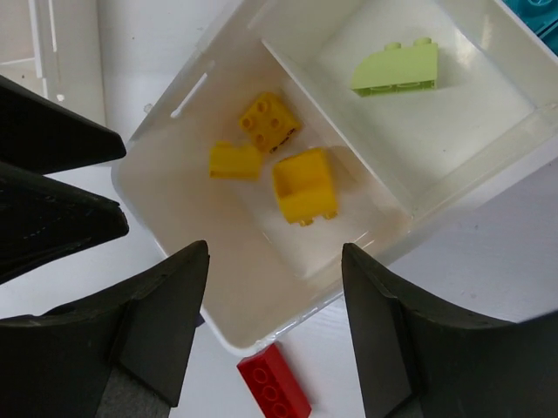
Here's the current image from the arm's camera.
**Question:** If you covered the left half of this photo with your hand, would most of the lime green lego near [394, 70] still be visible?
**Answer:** yes

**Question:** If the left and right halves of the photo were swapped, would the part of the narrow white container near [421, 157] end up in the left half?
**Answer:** yes

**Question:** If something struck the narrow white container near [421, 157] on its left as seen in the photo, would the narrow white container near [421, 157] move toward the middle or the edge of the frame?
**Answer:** the edge

